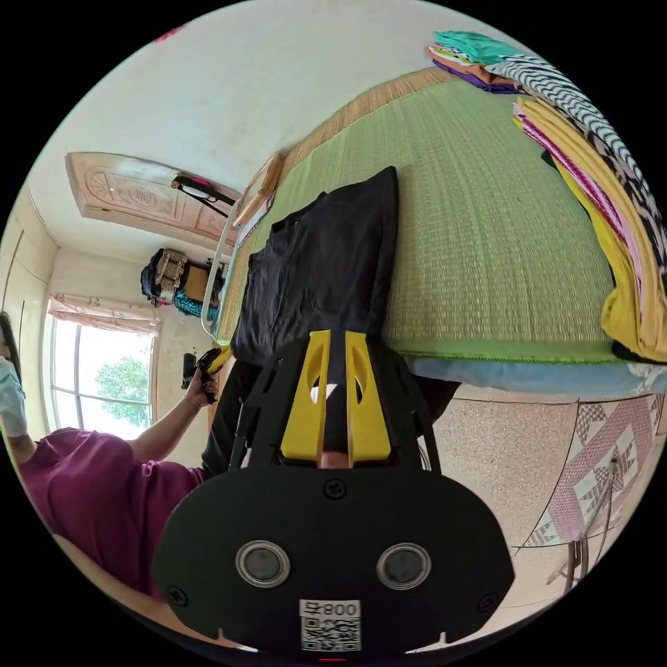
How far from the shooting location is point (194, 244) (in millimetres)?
1598

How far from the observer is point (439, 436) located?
2.095 ft

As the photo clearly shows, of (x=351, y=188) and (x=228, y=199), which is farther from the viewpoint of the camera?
(x=228, y=199)

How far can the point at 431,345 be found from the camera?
20.1 cm

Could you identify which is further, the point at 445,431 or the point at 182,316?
the point at 182,316

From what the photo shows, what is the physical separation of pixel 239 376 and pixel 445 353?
20.36 inches

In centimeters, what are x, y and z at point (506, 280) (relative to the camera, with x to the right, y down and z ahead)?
(17.5, -6.1, 15.3)

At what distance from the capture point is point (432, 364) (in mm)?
213

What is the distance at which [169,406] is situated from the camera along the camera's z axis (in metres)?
2.092

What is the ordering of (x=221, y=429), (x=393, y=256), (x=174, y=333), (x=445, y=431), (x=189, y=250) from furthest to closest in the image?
(x=174, y=333), (x=189, y=250), (x=445, y=431), (x=221, y=429), (x=393, y=256)

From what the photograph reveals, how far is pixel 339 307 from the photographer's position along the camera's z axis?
296 mm

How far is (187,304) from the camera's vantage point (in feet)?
6.500

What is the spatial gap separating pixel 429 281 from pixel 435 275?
0.036 feet

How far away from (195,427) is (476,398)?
3330 mm

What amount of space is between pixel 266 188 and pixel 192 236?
1.564 m

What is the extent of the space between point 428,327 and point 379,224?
17.6cm

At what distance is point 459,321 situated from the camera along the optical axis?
18.4cm

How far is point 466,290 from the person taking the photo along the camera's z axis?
0.183m

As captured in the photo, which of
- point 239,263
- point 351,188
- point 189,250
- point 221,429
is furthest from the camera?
point 189,250

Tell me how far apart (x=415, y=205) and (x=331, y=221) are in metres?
0.183

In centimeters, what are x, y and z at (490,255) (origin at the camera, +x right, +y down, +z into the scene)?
(16.9, -9.3, 16.7)

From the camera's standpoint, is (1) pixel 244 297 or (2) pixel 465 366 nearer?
(2) pixel 465 366

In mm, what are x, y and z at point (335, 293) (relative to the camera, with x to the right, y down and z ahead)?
(-4, -73, 312)
